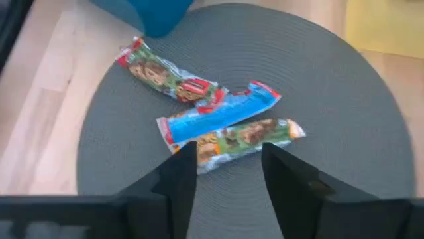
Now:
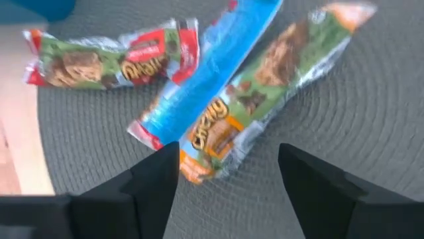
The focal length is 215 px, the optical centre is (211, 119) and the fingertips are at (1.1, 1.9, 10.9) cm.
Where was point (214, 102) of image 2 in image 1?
[212, 133]
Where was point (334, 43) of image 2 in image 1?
[282, 139]
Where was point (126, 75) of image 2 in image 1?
[176, 92]
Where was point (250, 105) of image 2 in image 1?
[229, 144]
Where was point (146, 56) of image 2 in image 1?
[193, 90]
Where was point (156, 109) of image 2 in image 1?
[179, 118]
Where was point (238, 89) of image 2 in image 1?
[228, 134]
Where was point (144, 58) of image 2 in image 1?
[191, 90]
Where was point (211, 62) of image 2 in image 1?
[222, 113]
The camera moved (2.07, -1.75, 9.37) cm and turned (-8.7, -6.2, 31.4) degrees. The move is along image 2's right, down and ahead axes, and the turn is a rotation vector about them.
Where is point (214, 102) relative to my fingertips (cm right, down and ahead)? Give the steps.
In image 1: (212, 133)
Lens distortion: small
Corrected for the turn = (212, 133) rotated by (8.7, 6.2, -31.4) degrees = (233, 93)
Shift in x = 233 - 214 = 19 px
Pixels from centre = 233 - 211 = 22 px
Depth = (focal length × move right - pixels from centre × move ahead) / shift = (215 × 2.07 - 22 × 9.37) / 19 = (445.05 - 206.14) / 19 = 238.91 / 19 = 12.6 cm
Right of the camera = (x - centre x) × depth / focal length = (214 - 211) × 12.6 / 215 = 0.2 cm
Down from the camera = (y - centre y) × depth / focal length = (102 - 119) × 12.6 / 215 = -1.0 cm
From the fingertips = (right, down, depth) - fingertips = (0.2, -1.0, 12.6) - (1.1, 1.9, 10.9) = (-0.9, -2.9, 1.7) cm
If I closed now, would that point be between the fingertips? no
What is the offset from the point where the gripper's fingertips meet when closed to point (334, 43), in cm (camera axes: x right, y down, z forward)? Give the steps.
In image 1: (282, 139)
Lens distortion: small
Corrected for the turn = (282, 139) rotated by (8.7, 6.2, -31.4) degrees = (300, 59)
Shift in x = 300 - 334 = -34 px
Pixels from centre = 300 - 211 = 89 px
Depth = (focal length × move right - pixels from centre × move ahead) / shift = (215 × 2.07 - 89 × 9.37) / (-34) = (445.05 - 833.93) / (-34) = -388.88 / (-34) = 11.4 cm
Right of the camera = (x - centre x) × depth / focal length = (334 - 211) × 11.4 / 215 = 6.5 cm
Down from the camera = (y - centre y) × depth / focal length = (43 - 119) × 11.4 / 215 = -4.0 cm
From the fingertips = (right, down, depth) - fingertips = (6.5, -4.0, 11.4) - (1.1, 1.9, 10.9) = (5.4, -5.9, 0.5) cm
If I closed now, would that point be between the fingertips? no
